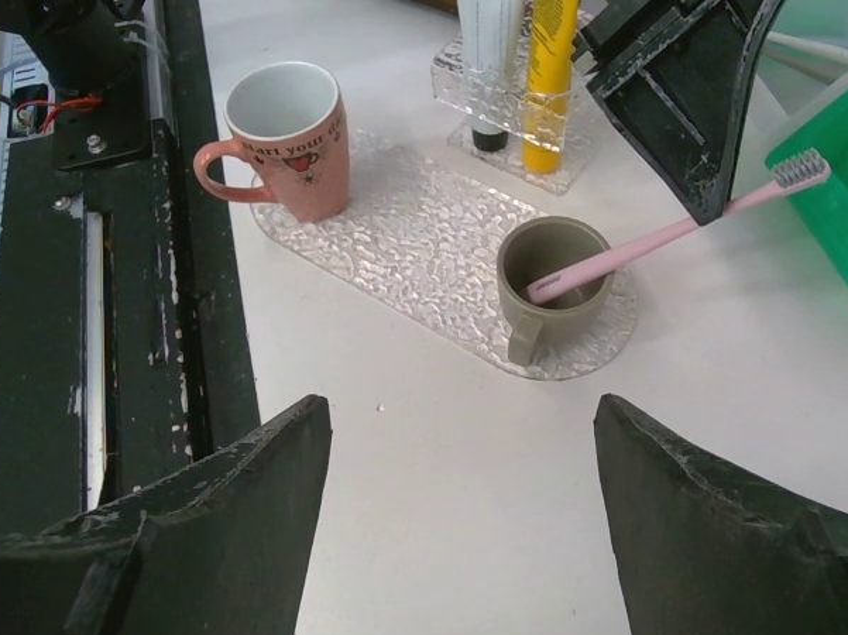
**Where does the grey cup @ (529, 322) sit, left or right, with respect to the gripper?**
right

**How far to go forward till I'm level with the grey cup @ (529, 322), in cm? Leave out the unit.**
13.4

